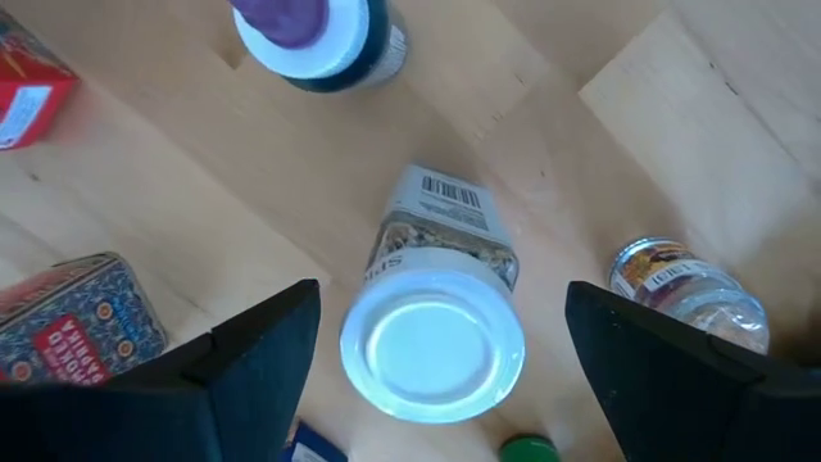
which way does the red cereal box at column 39, row 81 need to move to get to the white lid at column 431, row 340? left or right?
Answer:
Right
Does the red cereal box at column 39, row 81 have to move farther from or closer to the camera to get to the white lid?
Answer:
Closer
Toward the white lid in the image: is the red cereal box at column 39, row 81 moved up or down?
Answer:
Down
